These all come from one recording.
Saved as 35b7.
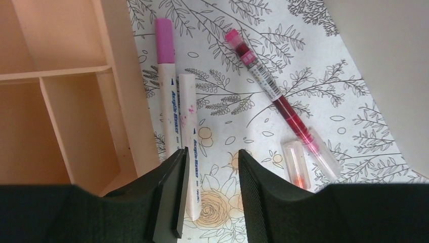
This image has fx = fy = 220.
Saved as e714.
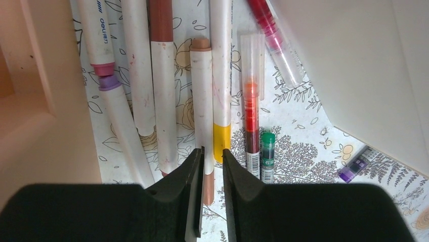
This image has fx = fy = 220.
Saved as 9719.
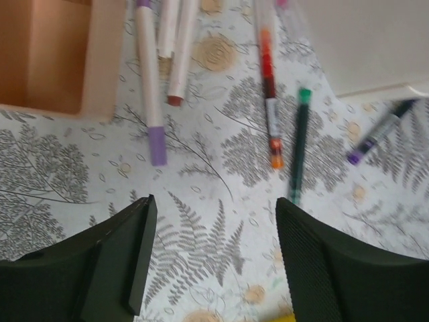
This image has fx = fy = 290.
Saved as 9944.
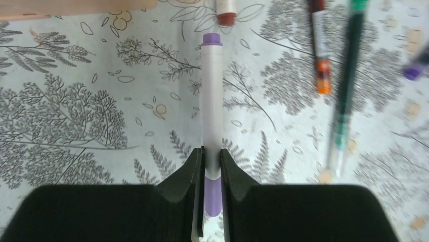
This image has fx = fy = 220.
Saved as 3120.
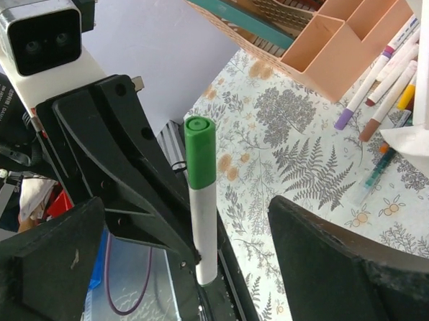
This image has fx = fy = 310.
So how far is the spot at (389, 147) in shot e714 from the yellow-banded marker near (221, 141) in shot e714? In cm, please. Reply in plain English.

In the real scene, the spot at (389, 147) in shot e714 and the yellow-banded marker near (221, 141) in shot e714 are separated by 10.2 centimetres, point to point.

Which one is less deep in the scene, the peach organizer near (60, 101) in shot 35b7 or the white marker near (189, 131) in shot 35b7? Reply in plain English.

Comparing the peach organizer near (60, 101) in shot 35b7 and the white marker near (189, 131) in shot 35b7, the smaller distance from the camera belongs to the peach organizer.

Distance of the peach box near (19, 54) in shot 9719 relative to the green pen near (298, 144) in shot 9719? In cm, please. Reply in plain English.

The vector from the green pen near (298, 144) in shot 9719 to the peach box near (19, 54) in shot 9719 has a length of 21.7 centimetres.

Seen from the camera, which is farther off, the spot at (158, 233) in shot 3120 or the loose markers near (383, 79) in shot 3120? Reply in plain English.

As for the spot at (158, 233) in shot 3120 and the loose markers near (383, 79) in shot 3120, the farther away is the loose markers near (383, 79) in shot 3120.

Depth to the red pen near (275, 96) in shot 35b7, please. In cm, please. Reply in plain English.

The red pen near (275, 96) in shot 35b7 is at a depth of 15.8 centimetres.

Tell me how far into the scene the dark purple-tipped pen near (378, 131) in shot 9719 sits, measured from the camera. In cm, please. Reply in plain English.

The distance from the camera to the dark purple-tipped pen near (378, 131) in shot 9719 comes out to 26.2 centimetres.

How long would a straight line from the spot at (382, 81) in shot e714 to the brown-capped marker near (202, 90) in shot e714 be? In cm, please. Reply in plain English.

Going straight from the spot at (382, 81) in shot e714 to the brown-capped marker near (202, 90) in shot e714 covers 9.3 centimetres.

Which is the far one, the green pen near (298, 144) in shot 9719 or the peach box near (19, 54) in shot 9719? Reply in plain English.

From the camera's viewpoint, the farther of the green pen near (298, 144) in shot 9719 and the peach box near (19, 54) in shot 9719 is the green pen.

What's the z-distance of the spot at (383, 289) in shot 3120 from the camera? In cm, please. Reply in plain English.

The estimated depth of the spot at (383, 289) in shot 3120 from the camera is 6.6 centimetres.

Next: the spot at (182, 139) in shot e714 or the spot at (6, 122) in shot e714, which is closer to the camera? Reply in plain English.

When the spot at (182, 139) in shot e714 and the spot at (6, 122) in shot e714 are compared by distance to the camera, the closer is the spot at (6, 122) in shot e714.

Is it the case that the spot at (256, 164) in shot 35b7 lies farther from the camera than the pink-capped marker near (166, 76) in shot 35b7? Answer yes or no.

no

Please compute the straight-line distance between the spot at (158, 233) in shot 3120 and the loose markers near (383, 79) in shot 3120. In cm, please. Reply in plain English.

The spot at (158, 233) in shot 3120 and the loose markers near (383, 79) in shot 3120 are 39.0 centimetres apart.

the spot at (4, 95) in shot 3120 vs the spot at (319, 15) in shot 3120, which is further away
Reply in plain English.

Between the spot at (319, 15) in shot 3120 and the spot at (4, 95) in shot 3120, the one that lies farther from the camera is the spot at (319, 15) in shot 3120.

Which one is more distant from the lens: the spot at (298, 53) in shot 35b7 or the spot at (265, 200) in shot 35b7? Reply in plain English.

In terms of distance to the camera, between the spot at (298, 53) in shot 35b7 and the spot at (265, 200) in shot 35b7 the larger belongs to the spot at (298, 53) in shot 35b7.

